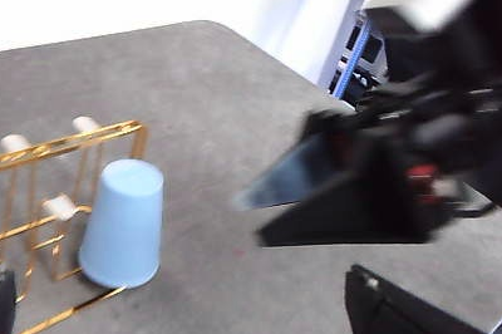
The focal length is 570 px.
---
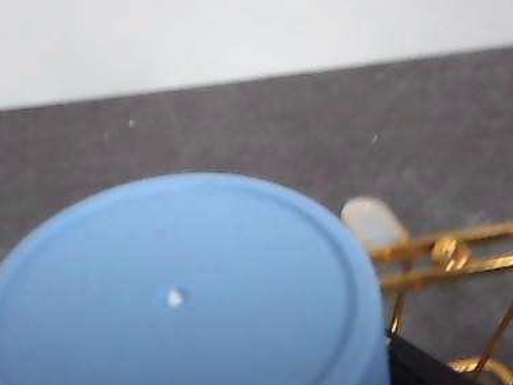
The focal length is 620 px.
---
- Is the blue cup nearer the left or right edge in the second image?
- Left
